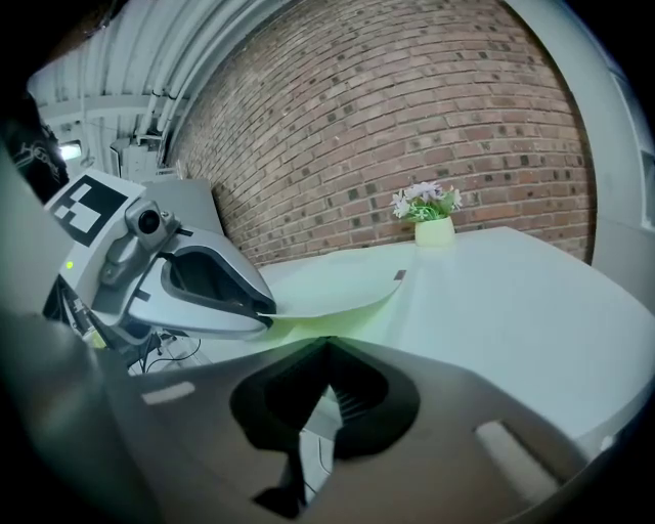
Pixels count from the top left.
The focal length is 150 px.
Query: What's the distance to the spot at pixel (258, 184) from the camera position? In mm, please. Format: JSON
Result: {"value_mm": 807}
Query: Tell me if the spot at pixel (430, 213) is farther away than the spot at pixel (310, 197). Format: JSON
Result: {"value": false}
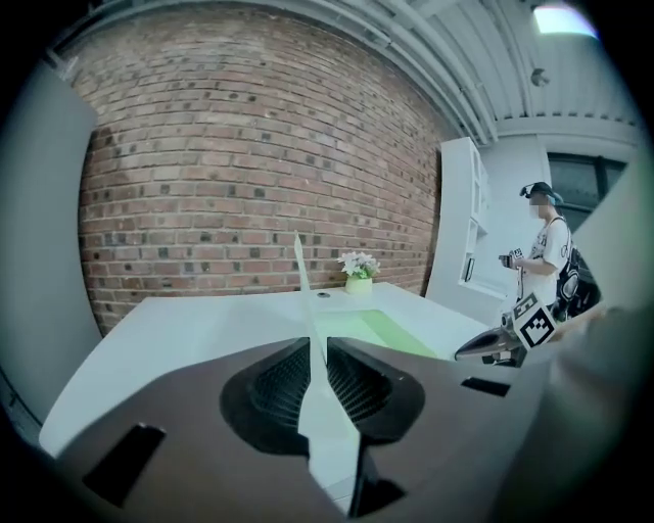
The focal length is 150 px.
Query: What's the distance to the spot at pixel (333, 297) from the camera position? In mm, please. Format: JSON
Result: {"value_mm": 645}
Query: Tell me if the spot at pixel (439, 299) is farther away than the spot at pixel (257, 316). Format: JSON
Result: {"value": true}
